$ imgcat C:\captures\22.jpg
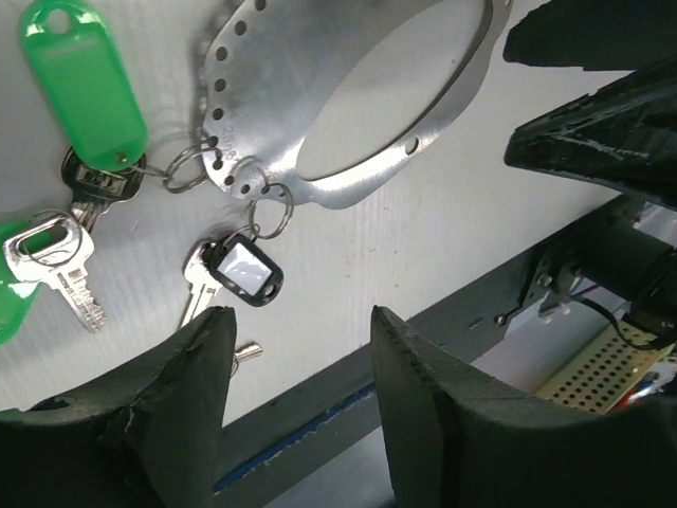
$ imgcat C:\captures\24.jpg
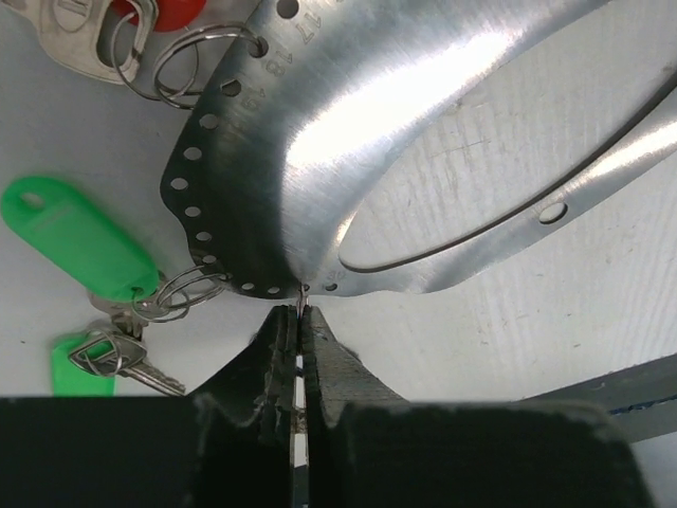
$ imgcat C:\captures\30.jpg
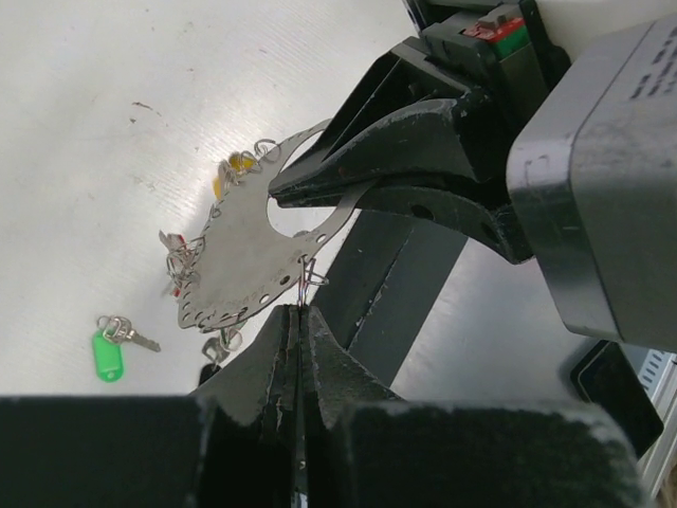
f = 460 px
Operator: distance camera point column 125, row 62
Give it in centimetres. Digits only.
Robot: 39.6
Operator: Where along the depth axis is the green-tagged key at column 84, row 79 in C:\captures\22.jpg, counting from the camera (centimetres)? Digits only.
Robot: 12.2
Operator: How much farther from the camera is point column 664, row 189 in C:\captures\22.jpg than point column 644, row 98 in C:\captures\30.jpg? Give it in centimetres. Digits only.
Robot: 6.9
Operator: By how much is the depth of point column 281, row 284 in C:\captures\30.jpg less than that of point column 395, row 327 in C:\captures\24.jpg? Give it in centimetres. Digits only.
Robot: 2.4
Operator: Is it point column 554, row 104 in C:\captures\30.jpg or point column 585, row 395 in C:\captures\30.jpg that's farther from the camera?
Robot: point column 585, row 395 in C:\captures\30.jpg
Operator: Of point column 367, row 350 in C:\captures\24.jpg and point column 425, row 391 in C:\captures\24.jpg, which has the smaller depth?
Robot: point column 367, row 350 in C:\captures\24.jpg
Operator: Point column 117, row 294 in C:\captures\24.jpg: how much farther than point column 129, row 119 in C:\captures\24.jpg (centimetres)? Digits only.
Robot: 3.2
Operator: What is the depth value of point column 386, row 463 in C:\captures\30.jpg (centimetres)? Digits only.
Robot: 3.1
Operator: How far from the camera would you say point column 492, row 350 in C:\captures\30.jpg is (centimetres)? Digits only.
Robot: 55.5
